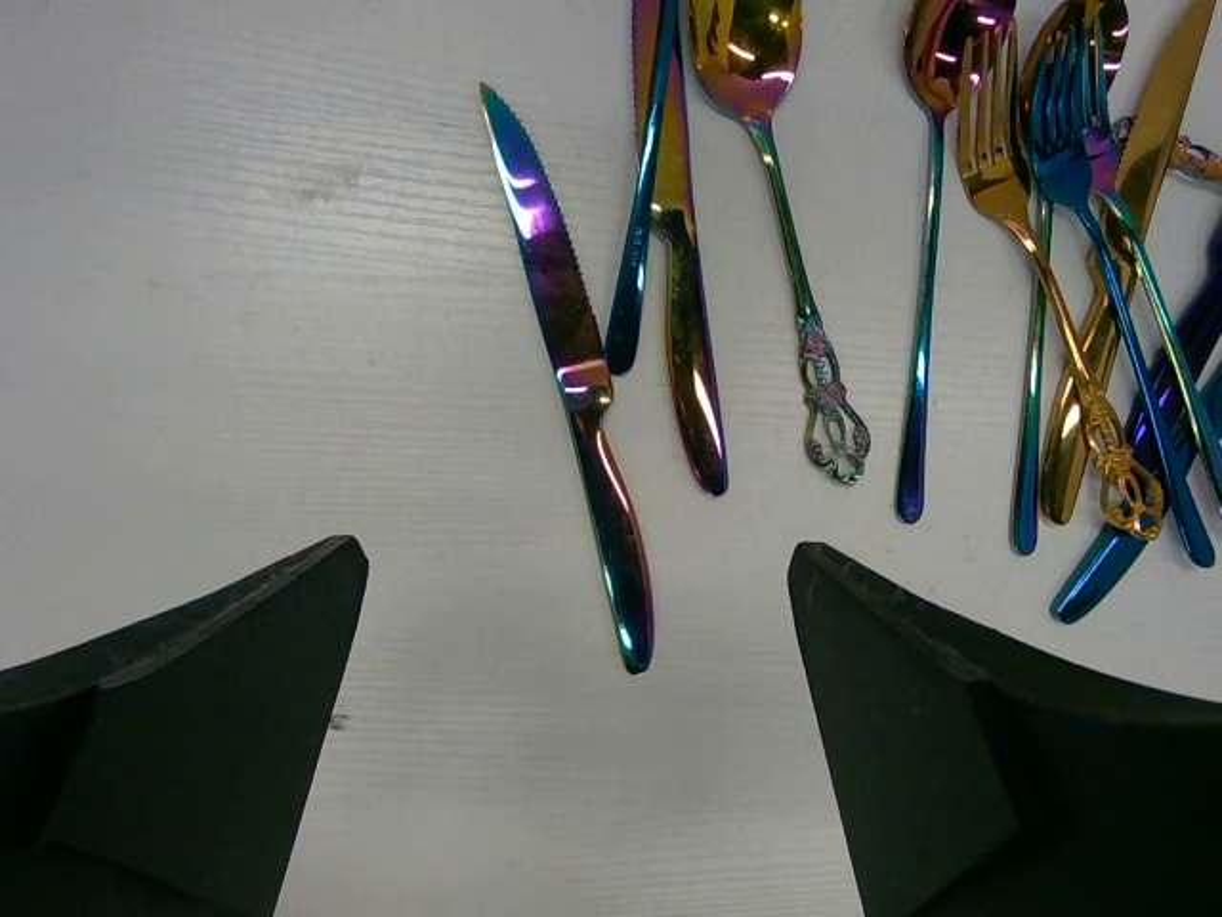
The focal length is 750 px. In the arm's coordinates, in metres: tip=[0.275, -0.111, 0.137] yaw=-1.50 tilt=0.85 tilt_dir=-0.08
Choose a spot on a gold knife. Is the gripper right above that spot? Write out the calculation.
Gold knife: pixel (1165, 100)
Going straight down, the gripper lands at: (533, 501)
Offset right in the picture ≈ 0.242 m
Offset up in the picture ≈ 0.153 m
Picture right, in the arm's axes = (cos(yaw), sin(yaw)) = (cos(-1.50), sin(-1.50)) = (0.071, -0.997)
Picture up, in the arm's axes = (-sin(yaw), cos(yaw)) = (0.997, 0.071)
Move = offset right · picture right + offset up · picture up = 0.242 · (0.071, -0.997) + 0.153 · (0.997, 0.071) = (0.170, -0.230) m
Goal = tip + move = (0.275, -0.111) + (0.170, -0.230) = (0.445, -0.341) m
Distance to move = √(0.170² + (-0.230)²) = 0.286 m
Lined up (within 0.02 m)? 0.286 ≥ 0.02, so no
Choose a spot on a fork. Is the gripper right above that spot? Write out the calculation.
Fork: pixel (990, 167)
Going straight down, the gripper lands at: (533, 501)
Offset right in the picture ≈ 0.170 m
Offset up in the picture ≈ 0.124 m
Picture right, in the arm's axes = (cos(yaw), sin(yaw)) = (cos(-1.50), sin(-1.50)) = (0.071, -0.997)
Picture up, in the arm's axes = (-sin(yaw), cos(yaw)) = (0.997, 0.071)
Move = offset right · picture right + offset up · picture up = 0.170 · (0.071, -0.997) + 0.124 · (0.997, 0.071) = (0.136, -0.161) m
Goal = tip + move = (0.275, -0.111) + (0.136, -0.161) = (0.411, -0.272) m
Distance to move = √(0.136² + (-0.161)²) = 0.211 m
Lined up (within 0.02 m)? 0.211 ≥ 0.02, so no
